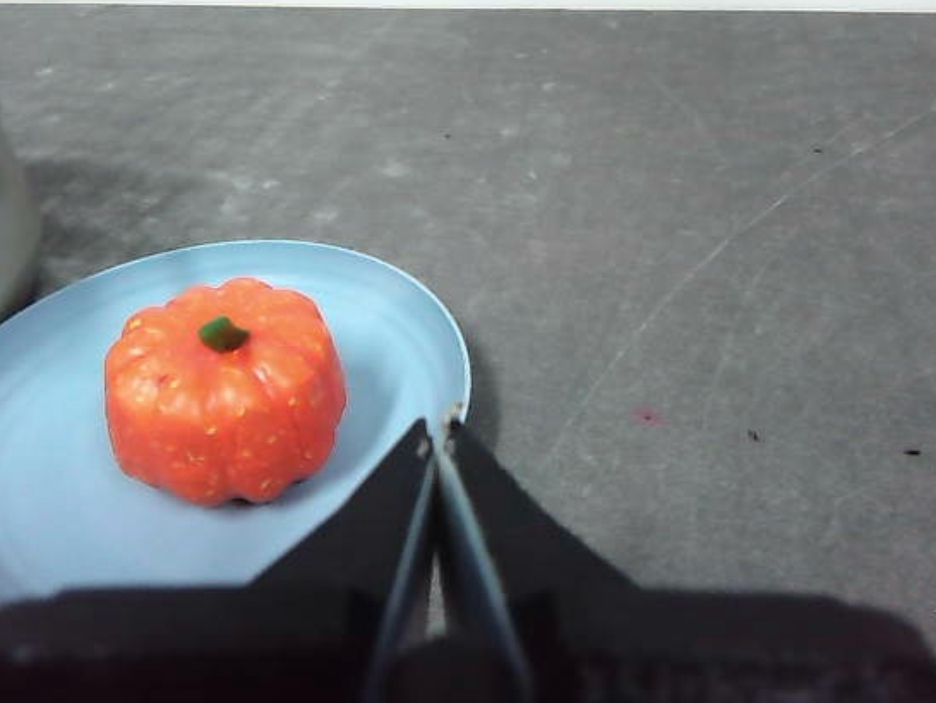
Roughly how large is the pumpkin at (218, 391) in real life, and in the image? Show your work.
Actual span ≈ 7.6 cm
Edge pixels: (105, 399), (344, 383)
Apparent span = √((344 - 105)² + (399 - 383)²) = 240 px
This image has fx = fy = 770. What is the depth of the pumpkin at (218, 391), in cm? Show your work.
Depth = focal length · actual span / apparent span = 770 · 7.6 / 240 = 24.4 cm
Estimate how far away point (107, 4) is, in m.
0.818
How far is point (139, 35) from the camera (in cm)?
72.2
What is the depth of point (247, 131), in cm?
53.2
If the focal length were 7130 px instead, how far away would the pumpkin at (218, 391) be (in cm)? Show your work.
Depth = focal length · actual span / apparent span = 7130 · 7.6 / 240 = 225.8 cm
